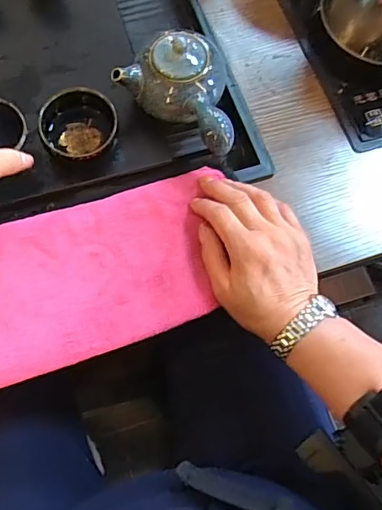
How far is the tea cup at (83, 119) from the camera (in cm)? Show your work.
Edges: (37, 123), (118, 123)
Actual size ≈ 7.7 cm
Size in pixels = 118 - 37 = 81 px
Focal length ≈ 500 px
Distance = focal length × actual size / size in pixels = 500 × 7.7 / 81 = 47.5 cm
